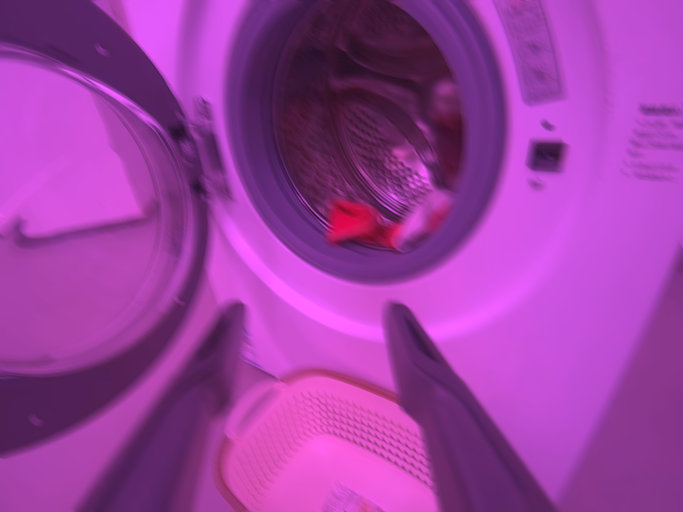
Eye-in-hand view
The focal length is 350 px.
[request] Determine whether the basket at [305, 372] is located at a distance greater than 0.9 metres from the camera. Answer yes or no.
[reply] no
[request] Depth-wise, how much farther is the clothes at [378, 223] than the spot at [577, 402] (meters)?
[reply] 0.178 metres
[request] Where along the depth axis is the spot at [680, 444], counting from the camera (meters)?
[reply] 0.555 metres
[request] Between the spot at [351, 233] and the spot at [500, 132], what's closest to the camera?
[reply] the spot at [500, 132]
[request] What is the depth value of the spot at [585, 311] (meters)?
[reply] 0.316 metres
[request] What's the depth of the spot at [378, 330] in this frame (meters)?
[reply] 0.485 metres
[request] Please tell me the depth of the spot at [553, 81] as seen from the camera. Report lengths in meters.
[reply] 0.278 metres
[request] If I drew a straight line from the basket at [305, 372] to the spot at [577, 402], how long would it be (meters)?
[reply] 0.355 metres
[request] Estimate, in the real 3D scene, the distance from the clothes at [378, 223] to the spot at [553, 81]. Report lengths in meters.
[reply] 0.289 metres
